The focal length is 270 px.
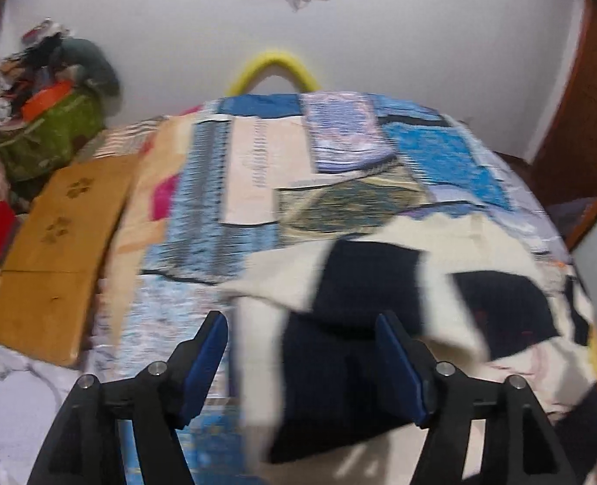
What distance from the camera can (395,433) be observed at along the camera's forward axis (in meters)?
0.151

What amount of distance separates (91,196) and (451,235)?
2.229ft

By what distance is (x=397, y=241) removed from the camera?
0.281 meters

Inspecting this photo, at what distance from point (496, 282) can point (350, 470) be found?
0.245m

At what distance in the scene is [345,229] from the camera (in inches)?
14.06

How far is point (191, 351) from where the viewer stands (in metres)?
0.084

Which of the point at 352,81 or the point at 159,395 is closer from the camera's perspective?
the point at 159,395

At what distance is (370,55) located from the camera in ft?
3.676

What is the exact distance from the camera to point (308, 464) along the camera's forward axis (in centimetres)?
13.9

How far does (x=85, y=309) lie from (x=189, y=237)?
217 mm

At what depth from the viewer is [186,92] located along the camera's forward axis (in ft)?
3.846

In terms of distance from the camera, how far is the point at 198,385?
0.075 m

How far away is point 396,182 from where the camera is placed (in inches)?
16.77

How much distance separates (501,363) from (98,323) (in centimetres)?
53.5

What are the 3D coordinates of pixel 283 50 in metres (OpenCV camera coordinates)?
(-0.079, -0.958, 1.077)

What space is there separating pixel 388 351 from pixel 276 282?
0.160m

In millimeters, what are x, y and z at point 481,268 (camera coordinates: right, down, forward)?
(206, 28, 249)

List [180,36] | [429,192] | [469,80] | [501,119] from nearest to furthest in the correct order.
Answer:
[429,192]
[180,36]
[469,80]
[501,119]

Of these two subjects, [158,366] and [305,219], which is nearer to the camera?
[158,366]

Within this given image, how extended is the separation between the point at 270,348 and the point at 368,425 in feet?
0.328

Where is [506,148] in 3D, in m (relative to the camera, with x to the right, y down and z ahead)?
(1.703, -0.783, 1.598)

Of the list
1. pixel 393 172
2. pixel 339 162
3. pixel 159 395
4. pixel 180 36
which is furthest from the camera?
pixel 180 36

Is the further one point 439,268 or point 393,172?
point 393,172
